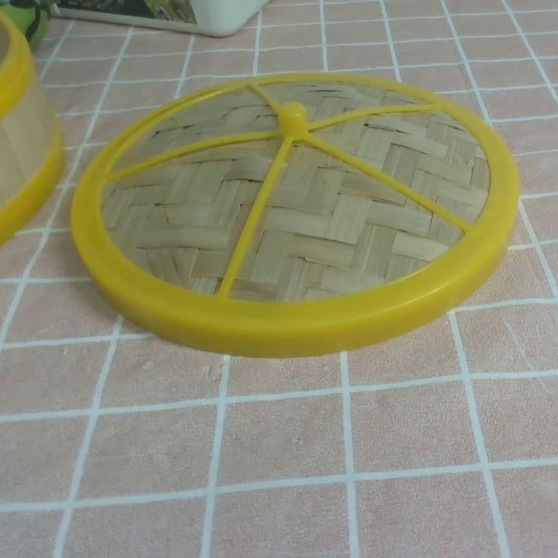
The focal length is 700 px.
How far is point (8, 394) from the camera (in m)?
0.28
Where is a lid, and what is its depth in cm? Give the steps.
Pixel: (283, 200)
Edge pixels: (74, 231), (518, 197)
Size in the image = √((518 - 74)² + (231 - 197)²) = 445 px
Physical size ≈ 21.0 cm
Depth = focal length · physical size / size in the image = 700 · 21.0 / 445 = 33.0 cm
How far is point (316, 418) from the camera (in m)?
0.27
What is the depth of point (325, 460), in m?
0.25
